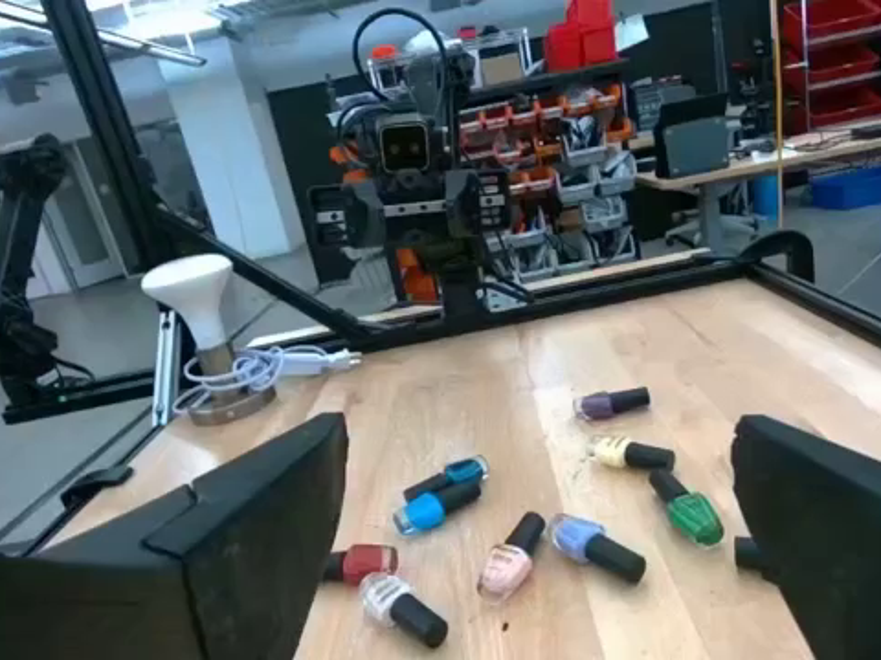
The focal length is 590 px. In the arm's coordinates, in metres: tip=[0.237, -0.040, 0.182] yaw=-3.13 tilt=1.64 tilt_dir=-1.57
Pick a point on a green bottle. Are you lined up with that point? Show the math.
Green bottle: pixel (692, 516)
Going straight down, the gripper lands: below the image
Offset right in the image ≈ 0.083 m
Offset up in the image ≈ 0.195 m
Image right, in the arm's axes = (cos(yaw), sin(yaw)) = (cos(-3.13), sin(-3.13)) = (-1.000, -0.012)
Image up, in the arm's axes = (-sin(yaw), cos(yaw)) = (0.012, -1.000)
Move = offset right × image right + offset up × image up = 0.083 × (-1.000, -0.012) + 0.195 × (0.012, -1.000) = (-0.081, -0.196) m
New position = tip + move = (0.237, -0.040) + (-0.081, -0.196) = (0.156, -0.236) m
Distance to move = √((-0.081)² + (-0.196)²) = 0.212 m
Lined up (within 0.02 m)? 0.212 ≥ 0.02, so no
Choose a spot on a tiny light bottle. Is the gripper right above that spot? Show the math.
Tiny light bottle: pixel (509, 560)
Going straight down, the gripper lands: below the image
Offset right in the image ≈ -0.024 m
Offset up in the image ≈ 0.184 m
Image right, in the arm's axes = (cos(yaw), sin(yaw)) = (cos(-3.13), sin(-3.13)) = (-1.000, -0.012)
Image up, in the arm's axes = (-sin(yaw), cos(yaw)) = (0.012, -1.000)
Move = offset right × image right + offset up × image up = -0.024 × (-1.000, -0.012) + 0.184 × (0.012, -1.000) = (0.026, -0.184) m
New position = tip + move = (0.237, -0.040) + (0.026, -0.184) = (0.263, -0.224) m
Distance to move = √(0.026² + (-0.184)²) = 0.186 m
Lined up (within 0.02 m)? 0.186 ≥ 0.02, so no
